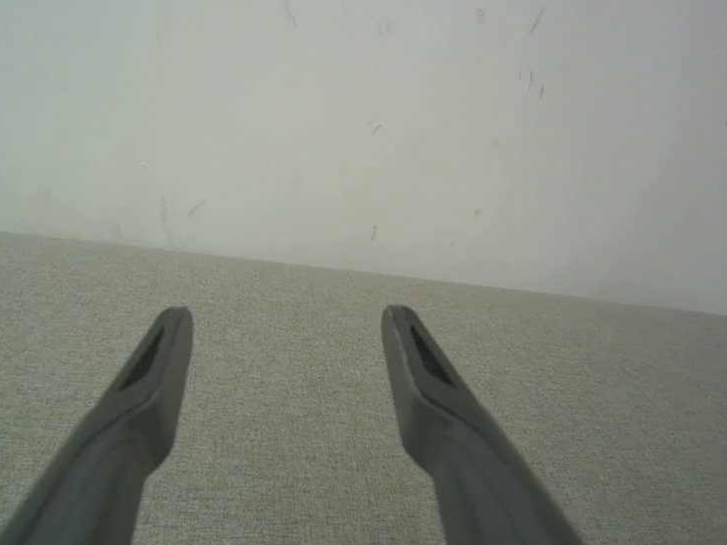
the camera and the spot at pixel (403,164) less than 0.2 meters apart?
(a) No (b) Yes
a
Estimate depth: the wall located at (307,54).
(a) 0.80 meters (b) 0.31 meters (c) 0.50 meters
c
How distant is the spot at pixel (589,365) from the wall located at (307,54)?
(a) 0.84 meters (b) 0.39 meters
b
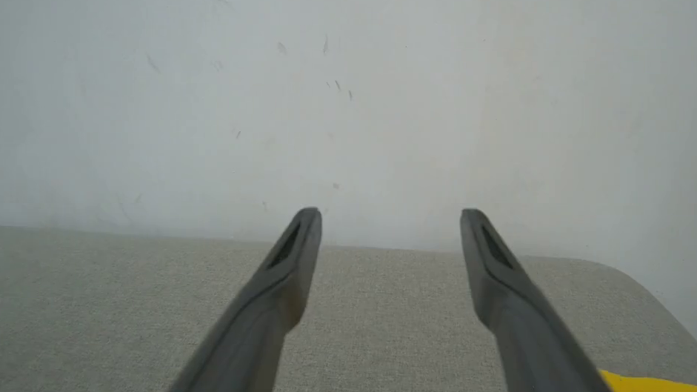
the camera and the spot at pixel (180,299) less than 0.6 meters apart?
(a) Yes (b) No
a
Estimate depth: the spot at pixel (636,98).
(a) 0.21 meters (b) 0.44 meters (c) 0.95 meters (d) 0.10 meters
b
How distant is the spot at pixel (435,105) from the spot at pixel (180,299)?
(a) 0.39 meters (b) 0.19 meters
a
